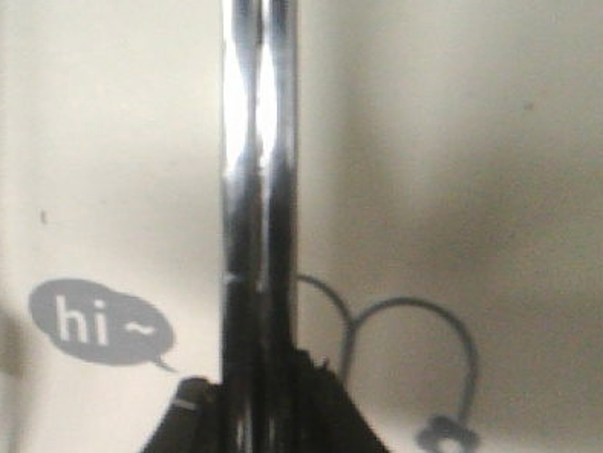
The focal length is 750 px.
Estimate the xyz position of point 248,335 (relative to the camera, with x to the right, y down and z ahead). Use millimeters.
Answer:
(-8, 17, 120)

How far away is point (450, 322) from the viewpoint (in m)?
0.140

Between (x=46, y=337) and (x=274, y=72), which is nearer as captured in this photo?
(x=274, y=72)

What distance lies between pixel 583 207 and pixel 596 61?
2.4 centimetres

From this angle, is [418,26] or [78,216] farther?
[78,216]

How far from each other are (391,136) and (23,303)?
8.4 centimetres

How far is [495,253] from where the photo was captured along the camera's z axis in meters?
0.134

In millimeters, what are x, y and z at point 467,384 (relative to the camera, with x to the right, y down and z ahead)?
(30, 29, 142)

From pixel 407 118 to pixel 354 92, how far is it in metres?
0.010

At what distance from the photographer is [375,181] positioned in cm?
13.5

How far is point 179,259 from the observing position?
147 millimetres

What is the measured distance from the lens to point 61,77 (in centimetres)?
14.1

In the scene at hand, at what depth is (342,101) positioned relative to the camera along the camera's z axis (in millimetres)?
132

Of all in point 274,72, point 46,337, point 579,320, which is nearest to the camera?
point 274,72

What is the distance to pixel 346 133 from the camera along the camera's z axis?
5.26 inches

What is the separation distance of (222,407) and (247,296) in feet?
0.057

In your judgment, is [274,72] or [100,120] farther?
[100,120]

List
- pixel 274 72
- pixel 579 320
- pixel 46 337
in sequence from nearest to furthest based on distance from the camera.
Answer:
pixel 274 72 < pixel 579 320 < pixel 46 337

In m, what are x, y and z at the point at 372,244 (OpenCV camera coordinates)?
(0.013, 0.003, 0.138)

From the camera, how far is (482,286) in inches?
5.38

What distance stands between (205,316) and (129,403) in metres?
0.028

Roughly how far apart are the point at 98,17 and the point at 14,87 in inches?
0.90

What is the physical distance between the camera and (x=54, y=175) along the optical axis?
147 mm
